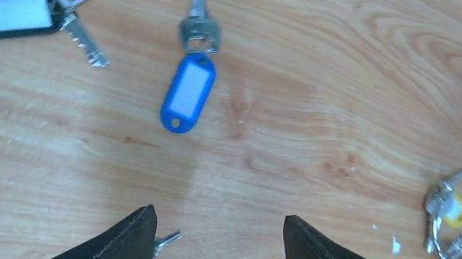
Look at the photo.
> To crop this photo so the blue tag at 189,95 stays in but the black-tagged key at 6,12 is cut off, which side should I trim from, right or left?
left
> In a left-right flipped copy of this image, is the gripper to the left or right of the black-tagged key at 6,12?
left
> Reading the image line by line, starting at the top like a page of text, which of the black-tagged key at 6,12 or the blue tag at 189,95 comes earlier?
the black-tagged key
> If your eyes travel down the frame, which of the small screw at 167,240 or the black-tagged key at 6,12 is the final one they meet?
the small screw
